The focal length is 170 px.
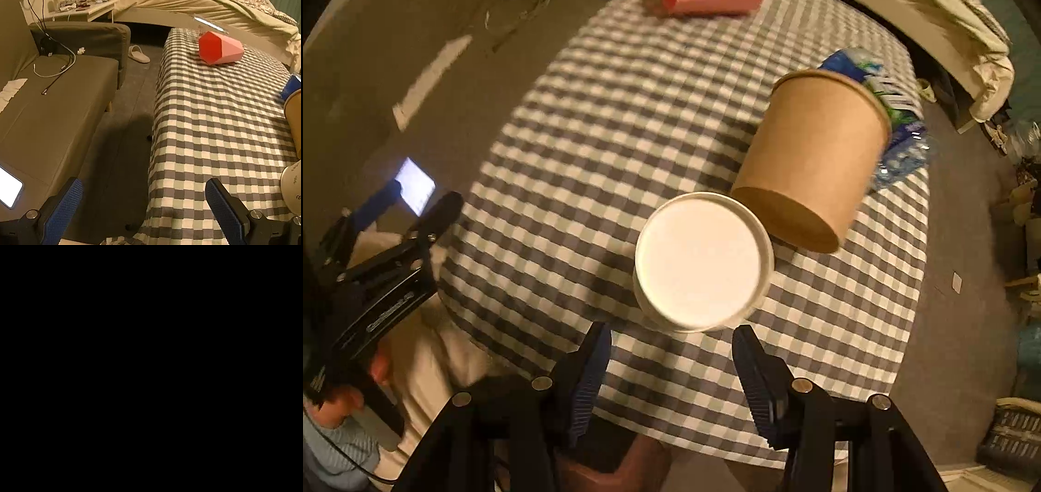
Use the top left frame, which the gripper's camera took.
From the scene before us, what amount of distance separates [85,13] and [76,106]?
636mm

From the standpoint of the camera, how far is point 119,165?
681mm

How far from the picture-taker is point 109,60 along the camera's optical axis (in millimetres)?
687

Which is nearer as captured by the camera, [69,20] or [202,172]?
[202,172]

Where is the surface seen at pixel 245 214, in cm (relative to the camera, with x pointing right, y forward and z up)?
(4.9, 6.7, -4.5)

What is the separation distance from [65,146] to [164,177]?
1.118ft

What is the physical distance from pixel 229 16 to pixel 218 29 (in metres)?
1.07

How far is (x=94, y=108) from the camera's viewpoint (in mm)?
533

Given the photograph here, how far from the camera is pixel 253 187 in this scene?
0.502ft

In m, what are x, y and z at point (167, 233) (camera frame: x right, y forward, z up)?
(0.015, 0.121, -0.093)

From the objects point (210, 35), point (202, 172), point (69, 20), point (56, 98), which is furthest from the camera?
point (69, 20)

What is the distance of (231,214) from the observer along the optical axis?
71mm

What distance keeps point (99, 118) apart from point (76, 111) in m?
0.14

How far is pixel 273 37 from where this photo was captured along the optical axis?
1.05 metres

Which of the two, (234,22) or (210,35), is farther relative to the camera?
(234,22)

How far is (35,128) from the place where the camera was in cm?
41.9

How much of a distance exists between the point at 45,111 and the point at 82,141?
0.16m

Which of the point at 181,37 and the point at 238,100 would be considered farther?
the point at 181,37

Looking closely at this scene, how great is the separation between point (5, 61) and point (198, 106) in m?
0.80

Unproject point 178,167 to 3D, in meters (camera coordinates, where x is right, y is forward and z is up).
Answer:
(0.029, 0.164, -0.045)

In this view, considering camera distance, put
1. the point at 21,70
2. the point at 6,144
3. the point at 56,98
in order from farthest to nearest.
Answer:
the point at 21,70 > the point at 56,98 > the point at 6,144

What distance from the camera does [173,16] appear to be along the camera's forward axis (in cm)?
115.5

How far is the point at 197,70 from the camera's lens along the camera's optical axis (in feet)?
0.95
